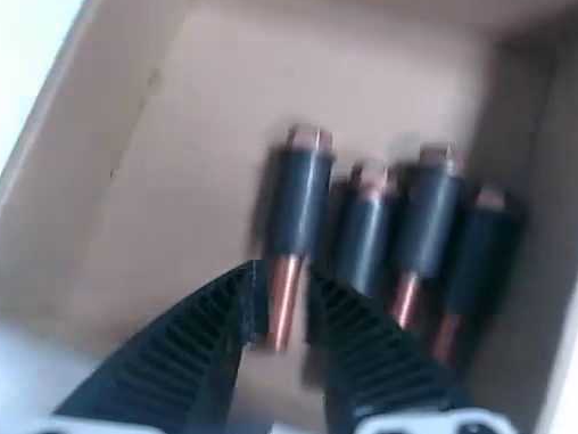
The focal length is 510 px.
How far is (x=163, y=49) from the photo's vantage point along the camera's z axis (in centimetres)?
19.8

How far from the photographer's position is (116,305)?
181 millimetres

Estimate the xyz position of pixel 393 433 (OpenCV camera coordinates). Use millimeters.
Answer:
(16, 33, 78)

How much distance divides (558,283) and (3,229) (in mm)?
152

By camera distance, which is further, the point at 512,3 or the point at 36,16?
the point at 36,16

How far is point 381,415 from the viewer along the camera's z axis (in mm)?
82

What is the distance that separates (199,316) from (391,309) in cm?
7.6

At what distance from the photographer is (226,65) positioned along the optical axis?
7.69 inches

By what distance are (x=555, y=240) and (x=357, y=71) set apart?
3.66 inches

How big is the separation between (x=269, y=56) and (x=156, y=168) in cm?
6.0

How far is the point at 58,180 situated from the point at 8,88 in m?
0.06

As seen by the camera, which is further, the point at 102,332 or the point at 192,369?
the point at 102,332

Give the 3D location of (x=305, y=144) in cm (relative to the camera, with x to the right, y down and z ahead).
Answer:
(0.6, -2.4, 17.0)

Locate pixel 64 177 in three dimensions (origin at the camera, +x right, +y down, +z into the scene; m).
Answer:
(-0.073, -0.013, 0.168)

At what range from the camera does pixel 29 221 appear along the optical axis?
0.16m

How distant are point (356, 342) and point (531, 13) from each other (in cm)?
13.8

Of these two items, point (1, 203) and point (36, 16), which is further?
point (36, 16)

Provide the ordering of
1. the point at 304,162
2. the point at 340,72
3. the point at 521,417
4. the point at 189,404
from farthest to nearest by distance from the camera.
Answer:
1. the point at 340,72
2. the point at 304,162
3. the point at 521,417
4. the point at 189,404

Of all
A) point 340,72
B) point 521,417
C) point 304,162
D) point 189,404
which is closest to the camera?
point 189,404

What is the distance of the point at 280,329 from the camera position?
0.17m

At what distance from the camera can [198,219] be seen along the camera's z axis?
18.5cm

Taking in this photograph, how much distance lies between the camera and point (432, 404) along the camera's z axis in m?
0.08

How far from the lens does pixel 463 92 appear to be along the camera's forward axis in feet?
0.61
